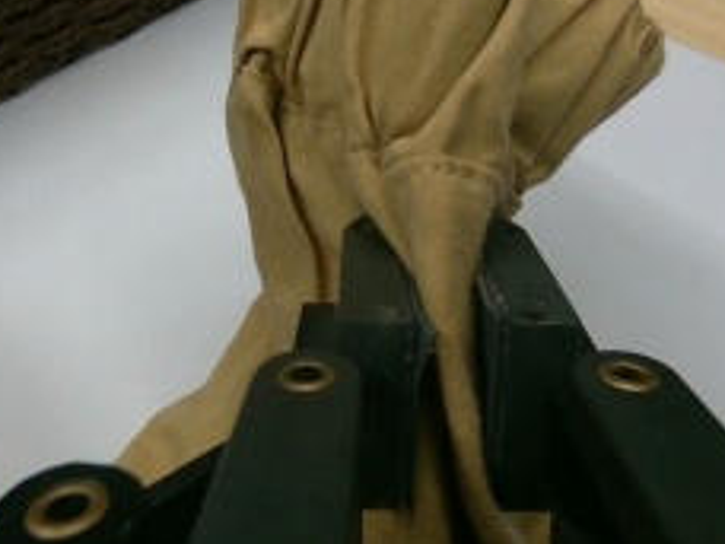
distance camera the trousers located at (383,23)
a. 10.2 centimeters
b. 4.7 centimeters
a
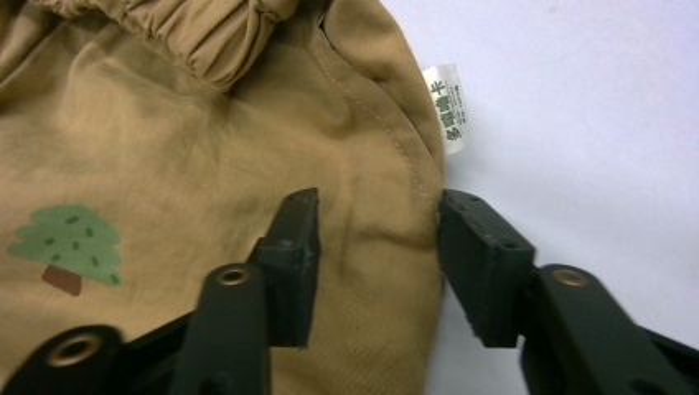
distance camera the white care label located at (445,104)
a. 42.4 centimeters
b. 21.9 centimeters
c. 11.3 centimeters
c
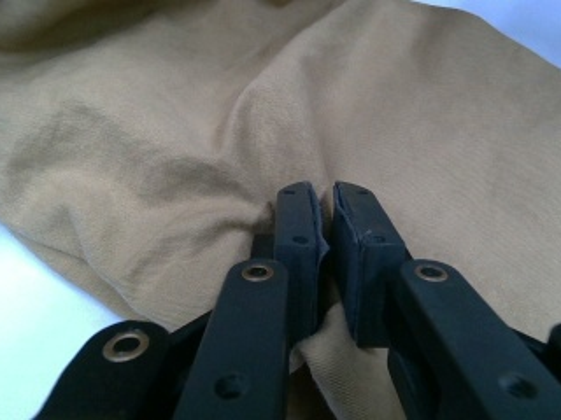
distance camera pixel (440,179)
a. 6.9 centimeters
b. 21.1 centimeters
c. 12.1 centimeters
c
